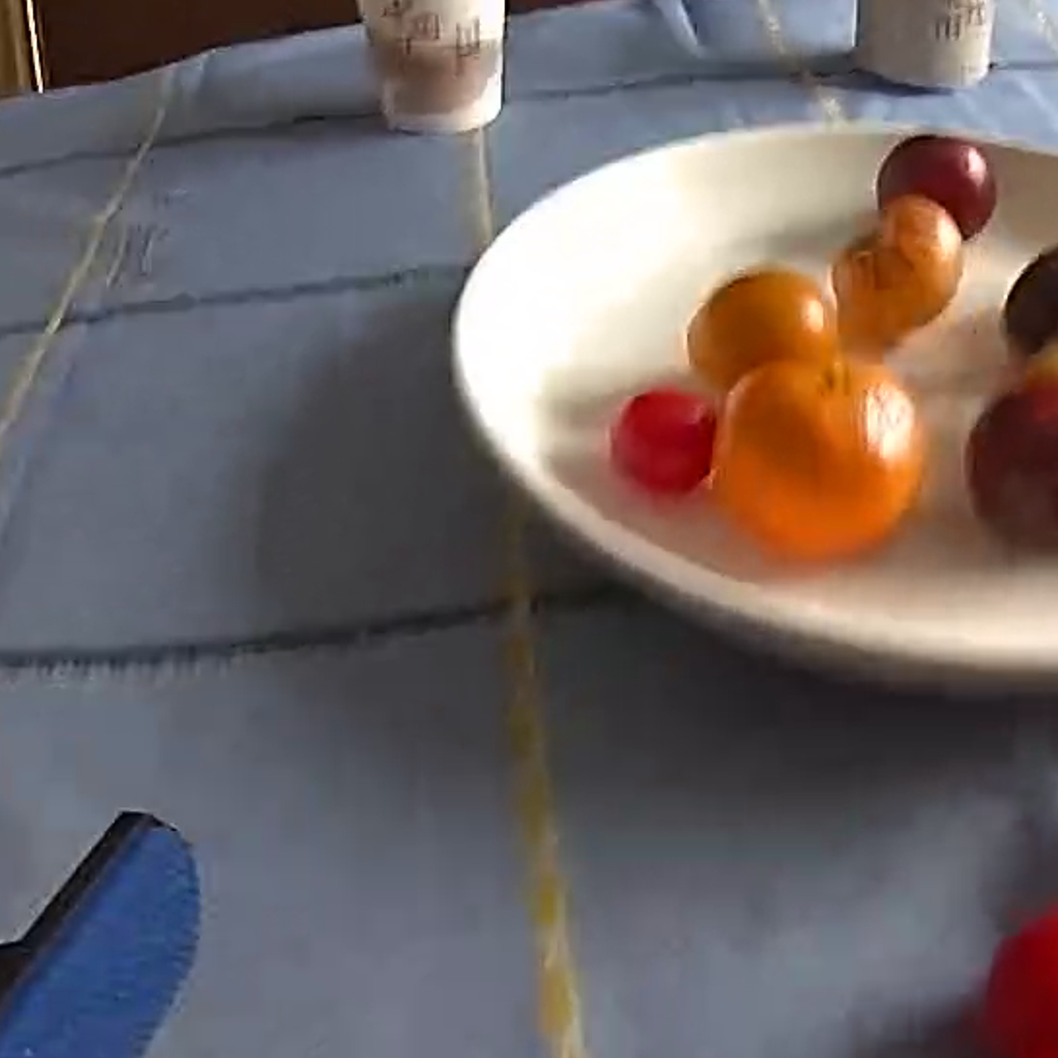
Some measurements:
[request] If a spotlight crossed the photo starting at the right edge, would it light the blue checked cloth at pixel 43,472 after or before lighting the centre?
(A) before
(B) after
[reply] B
[request] Would you be wrong to say the blue checked cloth at pixel 43,472 is in neither the centre nor the right of the picture?
(A) no
(B) yes
[reply] A
